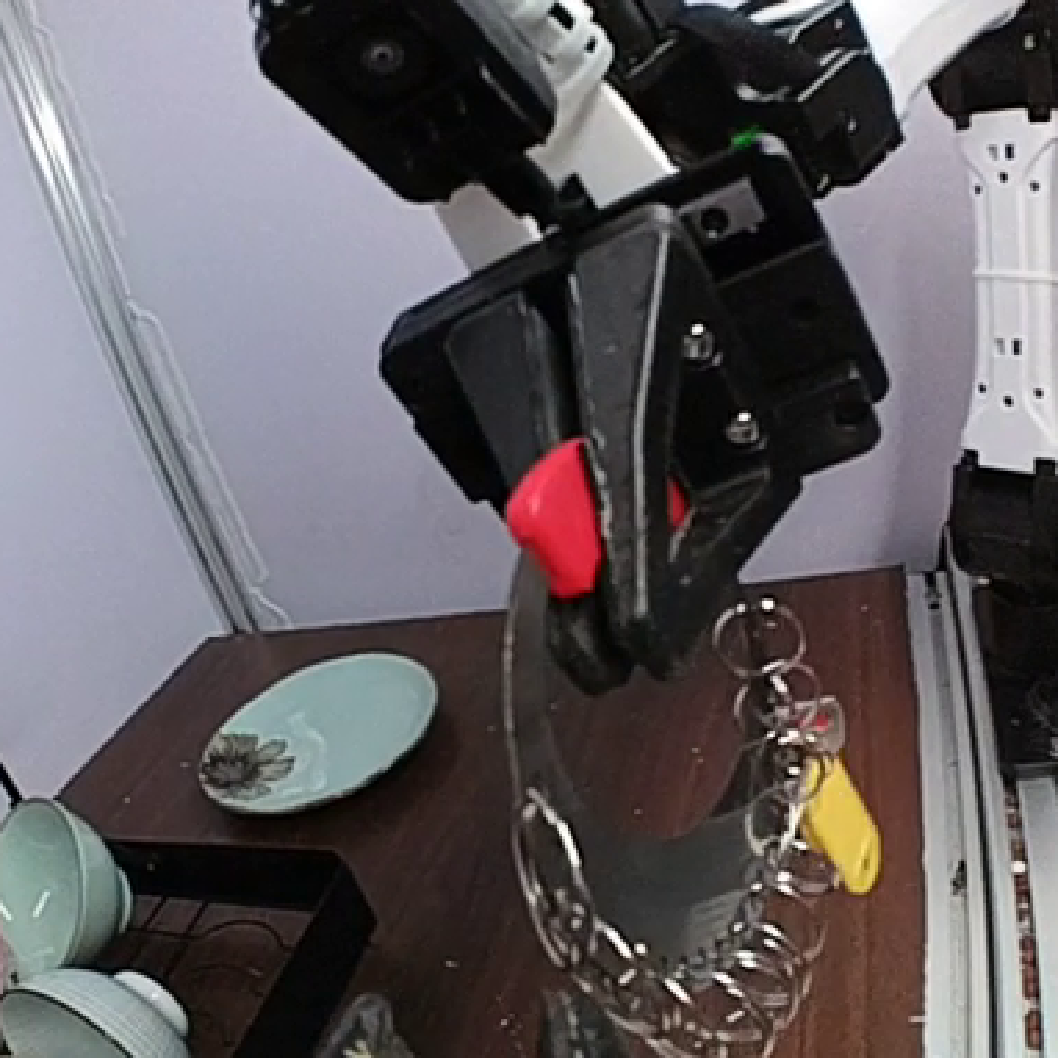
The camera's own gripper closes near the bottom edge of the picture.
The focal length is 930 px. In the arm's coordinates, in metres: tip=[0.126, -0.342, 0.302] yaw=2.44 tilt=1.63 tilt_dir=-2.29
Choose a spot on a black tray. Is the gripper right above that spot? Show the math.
Black tray: at (261, 868)
Where the gripper would land: below the image
Gap right in the image: about -0.199 m
Gap up in the image: about 0.336 m
Image right, in the arm's axes = (cos(yaw), sin(yaw)) = (cos(2.44), sin(2.44)) = (-0.764, 0.645)
Image up, in the arm's axes = (-sin(yaw), cos(yaw)) = (-0.645, -0.764)
Move = gap right * image right + gap up * image up = -0.199 * (-0.764, 0.645) + 0.336 * (-0.645, -0.764) = (-0.065, -0.385) m
New position = tip + move = (0.126, -0.342) + (-0.065, -0.385) = (0.061, -0.727) m
Distance to move = sqrt((-0.065)^2 + (-0.385)^2) = 0.390 m
Lined up (within 0.02 m)? 0.390 >= 0.02, so no
